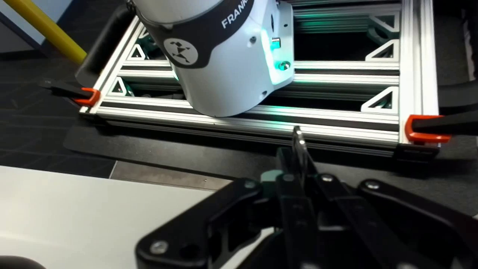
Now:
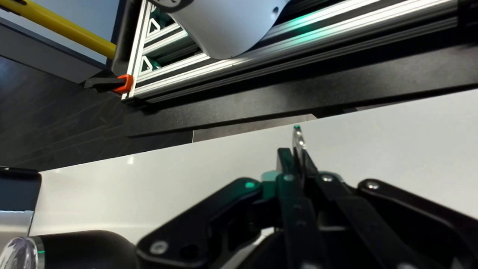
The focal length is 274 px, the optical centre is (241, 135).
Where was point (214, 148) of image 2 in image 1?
[178, 196]
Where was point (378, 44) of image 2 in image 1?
[335, 149]
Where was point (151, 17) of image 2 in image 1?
[136, 42]
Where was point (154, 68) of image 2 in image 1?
[127, 94]
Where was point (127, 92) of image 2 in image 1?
[88, 106]
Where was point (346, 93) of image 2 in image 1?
hidden
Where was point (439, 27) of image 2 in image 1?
[379, 153]
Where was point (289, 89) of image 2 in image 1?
[257, 160]
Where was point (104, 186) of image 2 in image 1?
[30, 200]
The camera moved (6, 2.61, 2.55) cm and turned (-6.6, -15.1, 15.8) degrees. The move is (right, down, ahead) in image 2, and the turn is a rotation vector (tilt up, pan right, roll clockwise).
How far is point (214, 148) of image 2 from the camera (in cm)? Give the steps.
Match in image 1: (178, 196)
Lens distortion: small
Without the rotation = (178, 196) rotated by (6.6, 15.1, -15.8) degrees = (265, 167)
Shift in x = 265 − 214 = 51 px
Pixels from centre = 265 − 241 = 24 px
Depth = (focal length × move right − pixels from centre × move ahead) / shift = (274 × 6 − 24 × 2.55) / 51 = (1644 − 61.2) / 51 = 1582.8 / 51 = 31.0 cm
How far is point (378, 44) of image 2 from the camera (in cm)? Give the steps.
Match in image 1: (335, 149)
Lens distortion: small
Without the rotation = (335, 149) rotated by (6.6, 15.1, -15.8) degrees = (422, 76)
Shift in x = 422 − 378 = 44 px
Pixels from centre = 422 − 241 = 181 px
Depth = (focal length × move right − pixels from centre × move ahead) / shift = (274 × 6 − 181 × 2.55) / 44 = (1644 − 461.55) / 44 = 1182.45 / 44 = 26.9 cm
